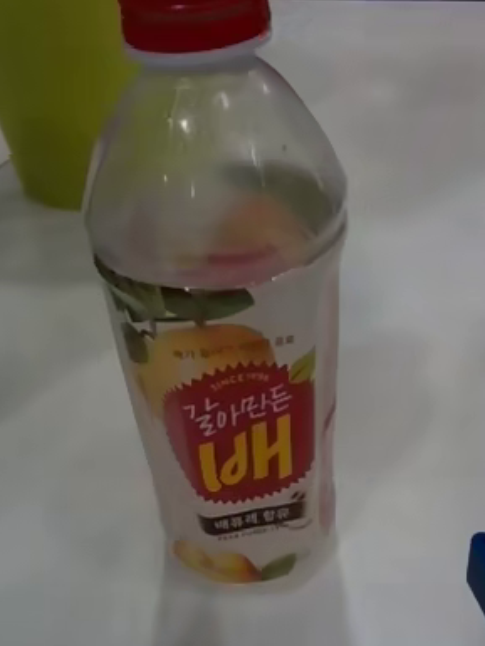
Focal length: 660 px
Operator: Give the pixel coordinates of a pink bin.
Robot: Not in this picture.
Operator: Is there a bottle in view? (Y/N)
Robot: Y.
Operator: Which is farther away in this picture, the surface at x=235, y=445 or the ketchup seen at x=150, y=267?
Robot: Ketchup not visible.
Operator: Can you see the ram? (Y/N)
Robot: N.
